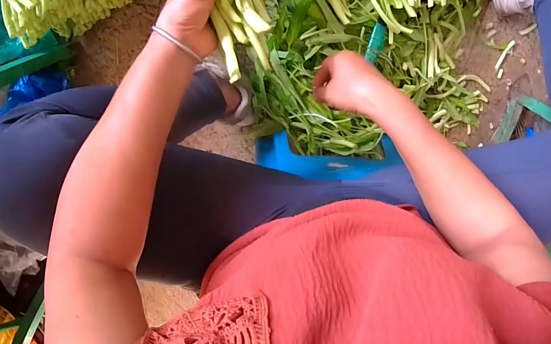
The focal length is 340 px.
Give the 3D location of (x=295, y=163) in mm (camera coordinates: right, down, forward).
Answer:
(30, -12, 511)

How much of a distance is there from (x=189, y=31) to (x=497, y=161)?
347 millimetres

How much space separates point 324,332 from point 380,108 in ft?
0.75

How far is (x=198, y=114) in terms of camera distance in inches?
18.40

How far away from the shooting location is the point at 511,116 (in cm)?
57.6

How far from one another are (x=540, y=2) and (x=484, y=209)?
421 mm

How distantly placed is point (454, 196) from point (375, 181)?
0.12m

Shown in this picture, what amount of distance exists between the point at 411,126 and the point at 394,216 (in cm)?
9.6

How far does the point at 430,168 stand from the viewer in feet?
1.01

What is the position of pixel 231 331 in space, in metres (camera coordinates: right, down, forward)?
(-0.029, 0.096, 0.185)

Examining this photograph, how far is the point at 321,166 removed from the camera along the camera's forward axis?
1.668 feet

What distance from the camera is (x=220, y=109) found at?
19.73 inches

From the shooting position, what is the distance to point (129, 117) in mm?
246

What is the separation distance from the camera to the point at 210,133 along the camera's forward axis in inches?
25.51

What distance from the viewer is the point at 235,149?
0.66 metres

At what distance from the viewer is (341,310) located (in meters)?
0.21

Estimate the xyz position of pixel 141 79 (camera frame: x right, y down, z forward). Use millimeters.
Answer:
(-114, -74, 256)
